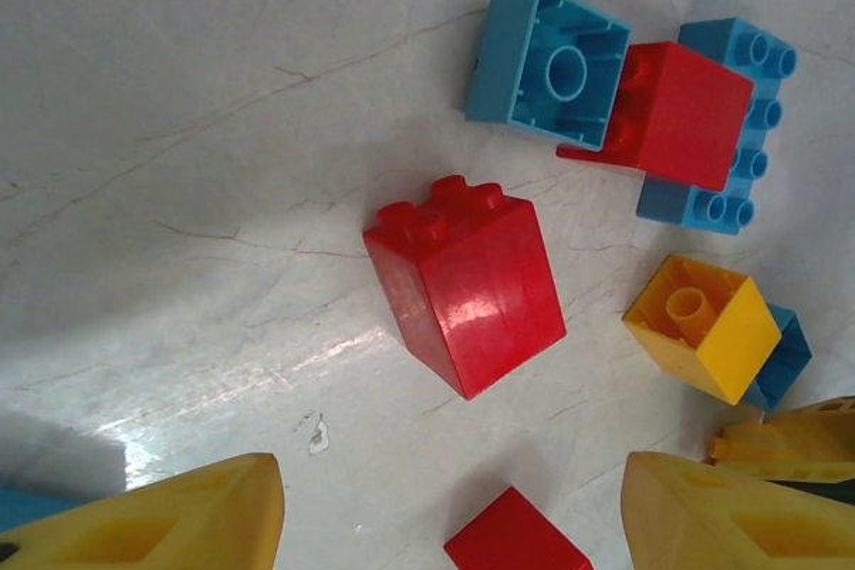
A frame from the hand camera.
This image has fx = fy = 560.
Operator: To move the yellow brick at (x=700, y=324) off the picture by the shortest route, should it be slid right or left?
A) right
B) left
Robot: A
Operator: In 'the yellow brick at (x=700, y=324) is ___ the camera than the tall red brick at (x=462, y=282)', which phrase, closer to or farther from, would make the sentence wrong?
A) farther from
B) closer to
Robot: B
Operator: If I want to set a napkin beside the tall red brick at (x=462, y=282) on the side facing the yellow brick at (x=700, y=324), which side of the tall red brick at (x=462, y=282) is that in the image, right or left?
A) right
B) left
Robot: A
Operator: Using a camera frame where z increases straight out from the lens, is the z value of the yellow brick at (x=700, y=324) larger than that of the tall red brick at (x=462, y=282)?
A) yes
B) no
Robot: A
